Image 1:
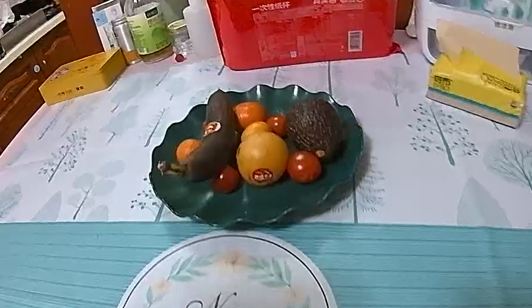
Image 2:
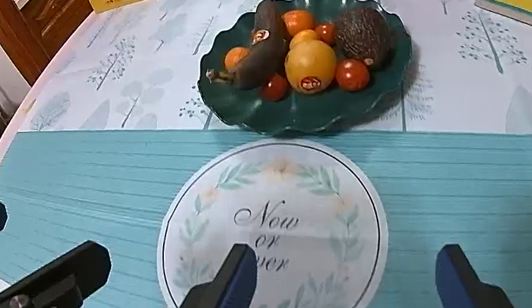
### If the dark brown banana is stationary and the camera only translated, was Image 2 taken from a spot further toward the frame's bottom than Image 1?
yes

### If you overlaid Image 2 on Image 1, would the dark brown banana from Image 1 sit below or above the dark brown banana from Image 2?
below

